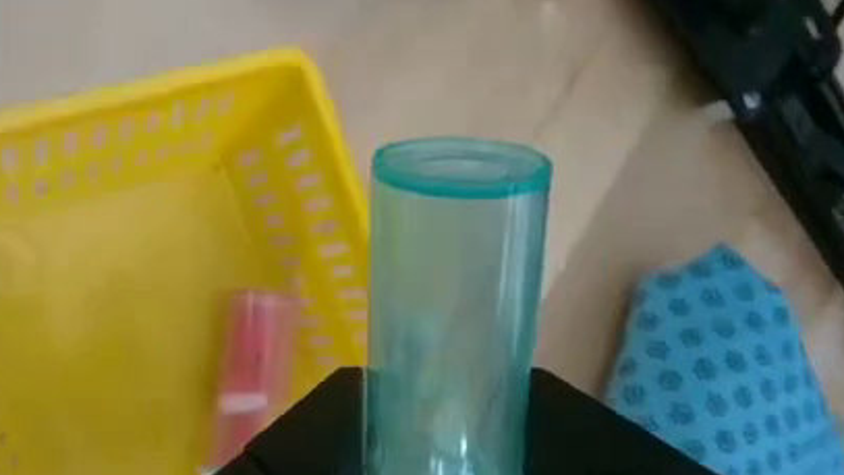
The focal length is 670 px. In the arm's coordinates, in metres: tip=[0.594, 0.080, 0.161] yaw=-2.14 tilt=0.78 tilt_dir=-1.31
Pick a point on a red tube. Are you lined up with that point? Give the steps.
Red tube: at (251, 376)
Going straight down, the gripper lands at: (173, 409)
Gap right in the image ≈ 0.016 m
Gap up in the image ≈ 0.010 m
Image right, in the arm's axes = (cos(yaw), sin(yaw)) = (cos(-2.14), sin(-2.14)) = (-0.539, -0.842)
Image up, in the arm's axes = (-sin(yaw), cos(yaw)) = (0.842, -0.539)
Move = gap right × image right + gap up × image up = 0.016 × (-0.539, -0.842) + 0.010 × (0.842, -0.539) = (0.000, -0.019) m
New position = tip + move = (0.594, 0.080) + (0.000, -0.019) = (0.594, 0.061) m
Length of the move = √(0.000² + (-0.019)²) = 0.019 m
Lined up (within 0.02 m)? 0.019 < 0.02, so yes
